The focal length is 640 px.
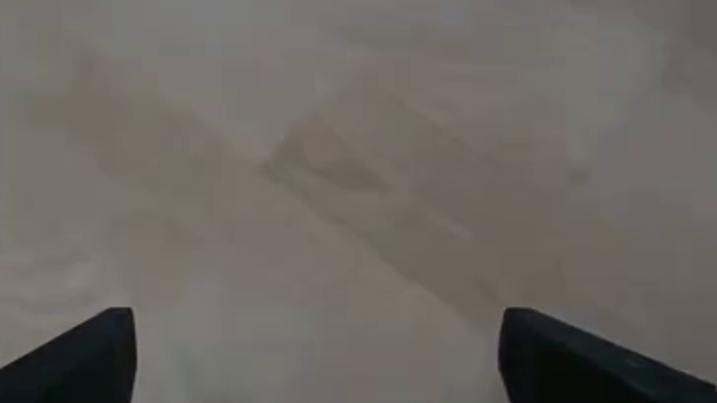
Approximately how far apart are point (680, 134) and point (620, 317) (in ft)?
0.158

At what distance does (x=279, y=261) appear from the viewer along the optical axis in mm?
144

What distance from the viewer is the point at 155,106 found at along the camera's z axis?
17.3cm

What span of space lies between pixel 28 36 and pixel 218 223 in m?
0.100

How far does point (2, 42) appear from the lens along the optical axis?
0.188m

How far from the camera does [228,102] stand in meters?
0.172

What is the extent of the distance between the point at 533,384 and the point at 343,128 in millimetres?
85

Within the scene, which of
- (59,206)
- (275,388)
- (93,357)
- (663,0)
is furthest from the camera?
(663,0)

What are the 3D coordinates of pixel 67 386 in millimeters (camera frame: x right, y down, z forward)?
(-35, 23, 72)

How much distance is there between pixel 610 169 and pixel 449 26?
5.9 cm

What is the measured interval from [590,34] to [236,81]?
0.092 m

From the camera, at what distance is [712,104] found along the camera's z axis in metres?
0.157

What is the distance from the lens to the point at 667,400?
75 mm

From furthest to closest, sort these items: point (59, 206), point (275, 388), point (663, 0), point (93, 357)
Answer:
point (663, 0)
point (59, 206)
point (275, 388)
point (93, 357)

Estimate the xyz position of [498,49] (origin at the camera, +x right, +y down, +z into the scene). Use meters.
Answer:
(0.035, -0.039, 0.173)

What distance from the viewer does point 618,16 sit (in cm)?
17.5

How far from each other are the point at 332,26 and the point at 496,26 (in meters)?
0.045

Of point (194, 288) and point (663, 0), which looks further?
point (663, 0)

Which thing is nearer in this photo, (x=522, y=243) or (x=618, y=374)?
(x=618, y=374)

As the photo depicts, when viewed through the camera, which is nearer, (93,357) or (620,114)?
(93,357)

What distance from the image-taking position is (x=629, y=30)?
0.564 ft

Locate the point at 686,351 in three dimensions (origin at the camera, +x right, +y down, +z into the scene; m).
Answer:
(0.060, 0.028, 0.126)

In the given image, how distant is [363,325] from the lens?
0.440 feet
